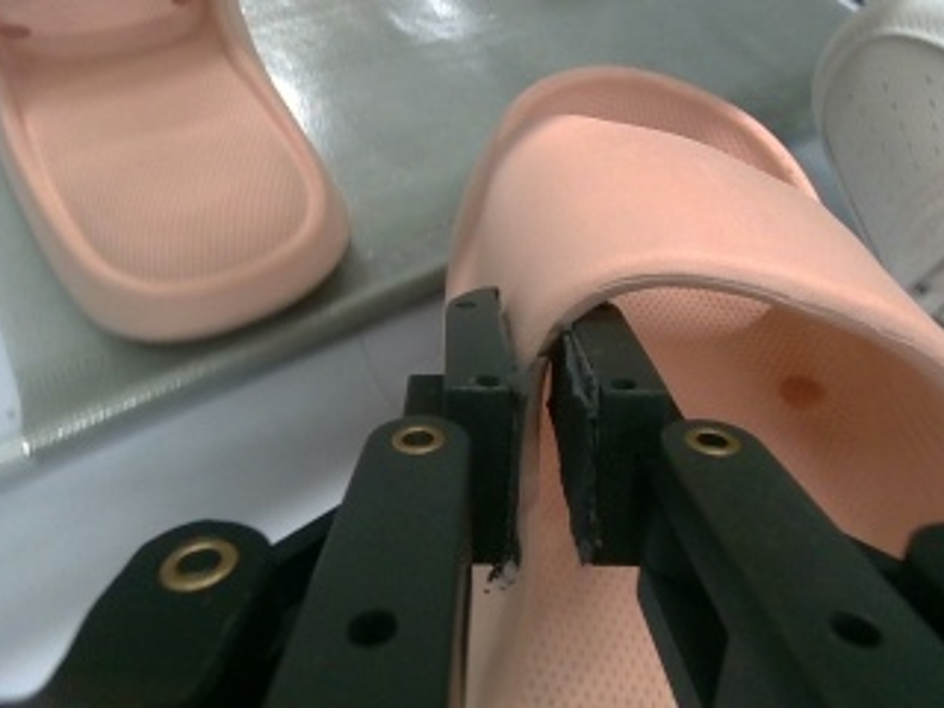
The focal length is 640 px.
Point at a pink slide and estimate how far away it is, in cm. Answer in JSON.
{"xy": [175, 193], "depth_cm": 19.1}
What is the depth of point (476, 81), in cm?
28.5
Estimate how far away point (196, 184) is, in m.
0.193
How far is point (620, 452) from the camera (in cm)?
8.1
